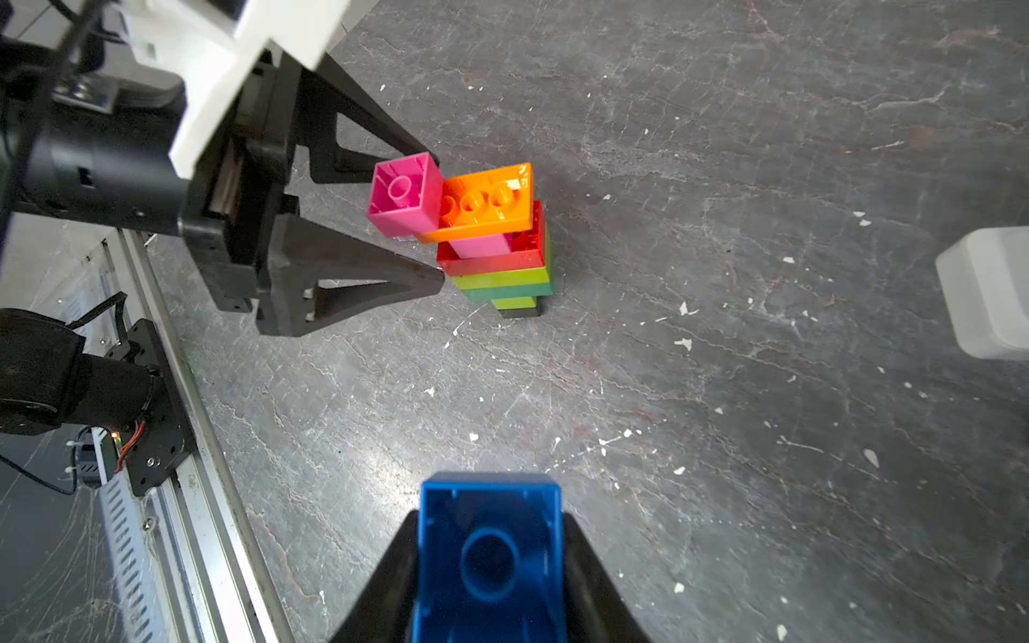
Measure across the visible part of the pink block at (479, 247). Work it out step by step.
Real size ≈ 3.2 cm
Opposite edges: (455, 251), (509, 243)
Apparent size = √((509 - 455)² + (251 - 243)²) = 55 px
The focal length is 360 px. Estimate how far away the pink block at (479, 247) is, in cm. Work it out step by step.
Depth = focal length × real size / apparent size = 360 × 3.2 / 55 = 20.9 cm
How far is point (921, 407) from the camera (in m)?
0.210
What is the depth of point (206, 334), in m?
0.412
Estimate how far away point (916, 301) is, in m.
0.226
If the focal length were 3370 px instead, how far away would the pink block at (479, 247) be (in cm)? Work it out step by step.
Depth = focal length × real size / apparent size = 3370 × 3.2 / 55 = 196.1 cm
